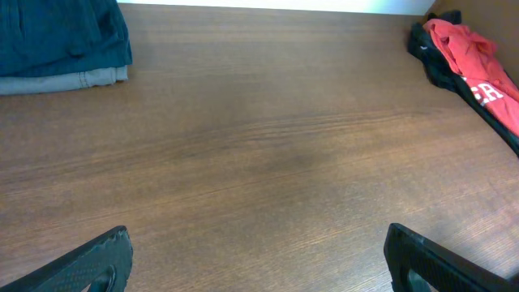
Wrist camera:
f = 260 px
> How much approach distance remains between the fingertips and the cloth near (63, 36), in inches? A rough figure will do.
13 in.
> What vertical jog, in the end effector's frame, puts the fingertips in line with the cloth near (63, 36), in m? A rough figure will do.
Up by 0.05 m.
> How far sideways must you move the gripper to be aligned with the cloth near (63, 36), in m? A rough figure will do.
Left by 0.29 m.
